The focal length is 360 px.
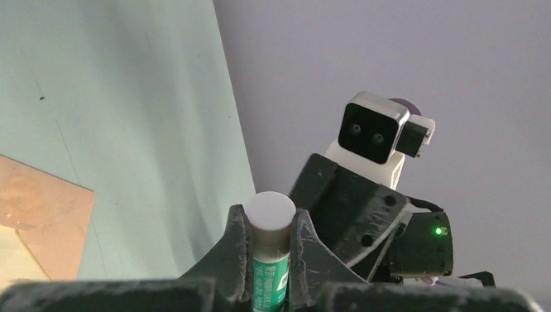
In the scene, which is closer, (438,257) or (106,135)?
(438,257)

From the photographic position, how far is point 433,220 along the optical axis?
29.9 cm

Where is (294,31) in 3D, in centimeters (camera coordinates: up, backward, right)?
(27.6, -79.9, 4.2)

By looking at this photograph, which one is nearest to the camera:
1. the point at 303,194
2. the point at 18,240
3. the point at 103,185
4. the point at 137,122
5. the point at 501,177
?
the point at 303,194

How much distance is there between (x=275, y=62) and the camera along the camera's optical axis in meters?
0.82

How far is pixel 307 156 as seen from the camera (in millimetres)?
835

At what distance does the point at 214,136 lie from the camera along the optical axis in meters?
0.69

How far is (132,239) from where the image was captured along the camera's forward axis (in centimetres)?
45.5

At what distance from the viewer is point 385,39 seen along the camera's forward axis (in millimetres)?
736

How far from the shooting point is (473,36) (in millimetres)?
678

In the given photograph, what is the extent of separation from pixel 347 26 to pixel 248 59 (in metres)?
0.23

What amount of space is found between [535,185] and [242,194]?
58.1 cm

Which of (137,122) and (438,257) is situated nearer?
(438,257)

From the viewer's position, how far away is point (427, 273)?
0.28m

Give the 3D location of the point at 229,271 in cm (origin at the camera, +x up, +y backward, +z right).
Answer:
(-2.7, -8.2, -1.1)

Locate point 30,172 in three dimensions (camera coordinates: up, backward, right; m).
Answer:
(-0.016, -0.348, -0.240)

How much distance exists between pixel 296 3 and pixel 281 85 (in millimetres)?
178

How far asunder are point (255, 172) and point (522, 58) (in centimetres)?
60.0

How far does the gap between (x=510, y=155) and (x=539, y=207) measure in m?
0.12

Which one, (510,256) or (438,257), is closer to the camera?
(438,257)

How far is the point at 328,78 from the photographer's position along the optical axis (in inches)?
31.05

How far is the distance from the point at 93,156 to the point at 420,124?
360 mm

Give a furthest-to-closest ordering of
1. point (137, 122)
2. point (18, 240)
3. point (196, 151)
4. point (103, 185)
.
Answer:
point (196, 151) > point (137, 122) > point (103, 185) > point (18, 240)
